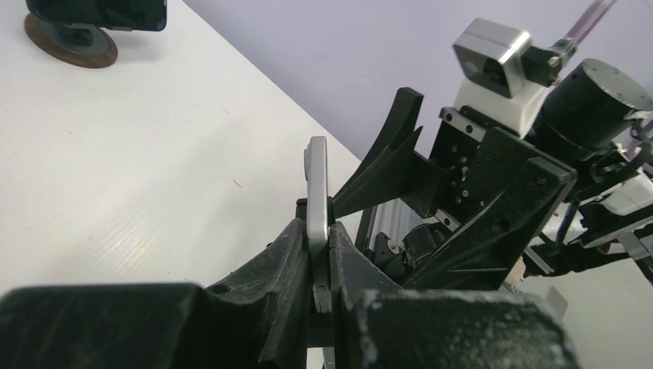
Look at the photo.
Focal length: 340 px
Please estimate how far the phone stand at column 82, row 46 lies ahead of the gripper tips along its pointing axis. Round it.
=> 12 inches
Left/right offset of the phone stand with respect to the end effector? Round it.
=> 12 inches left
